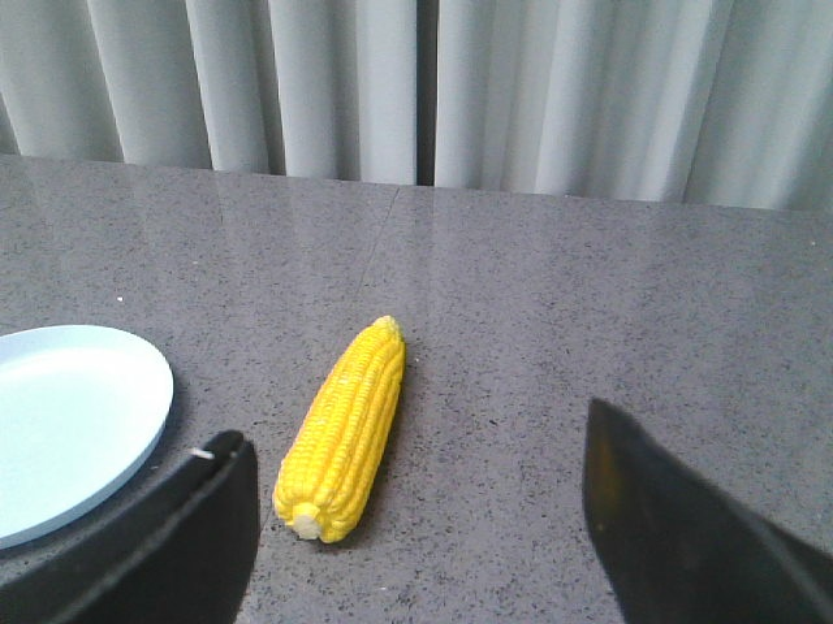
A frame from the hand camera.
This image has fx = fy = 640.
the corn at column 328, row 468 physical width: 1.9 inches.
